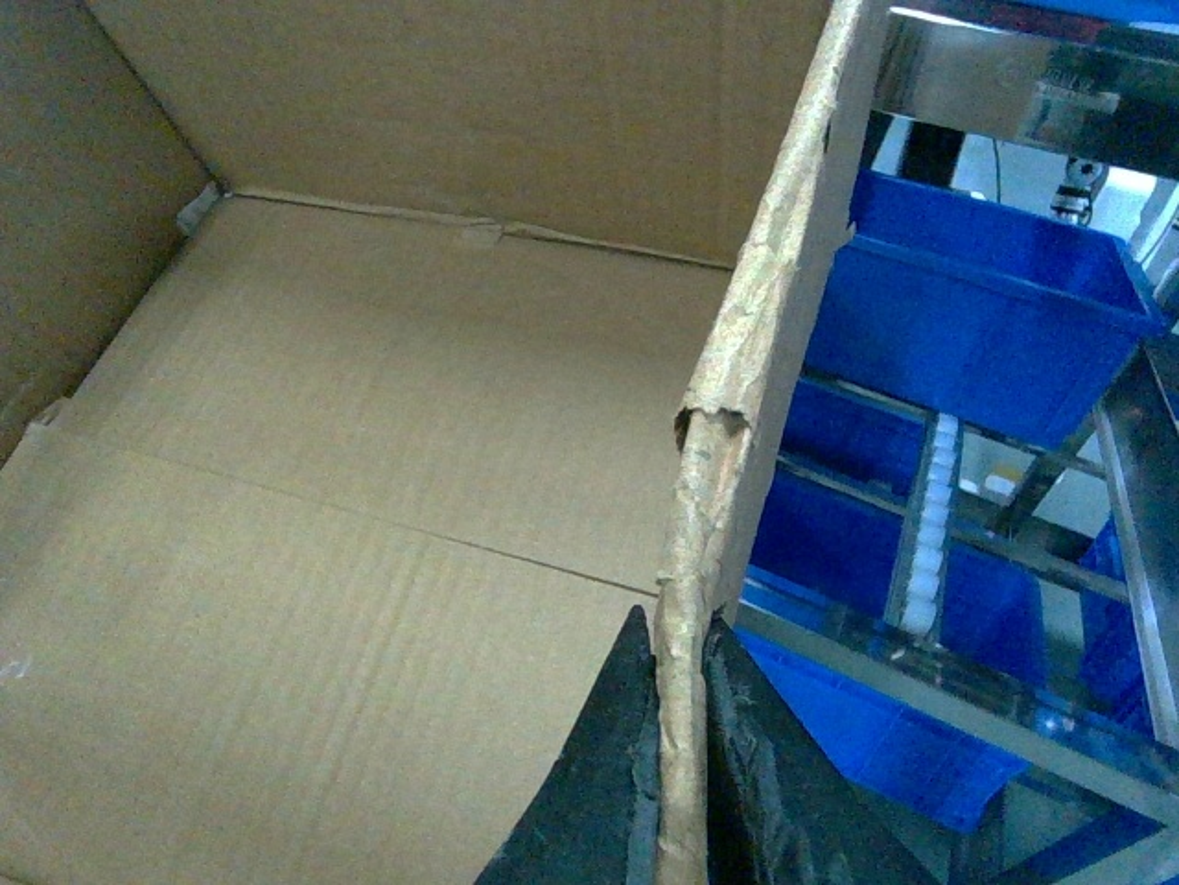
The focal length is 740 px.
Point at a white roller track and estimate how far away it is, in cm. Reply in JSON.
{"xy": [922, 535], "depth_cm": 70.1}
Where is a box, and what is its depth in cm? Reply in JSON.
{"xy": [332, 552], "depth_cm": 27.9}
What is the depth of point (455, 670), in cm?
25.4
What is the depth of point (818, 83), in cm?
11.4
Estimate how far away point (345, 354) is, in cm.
32.4
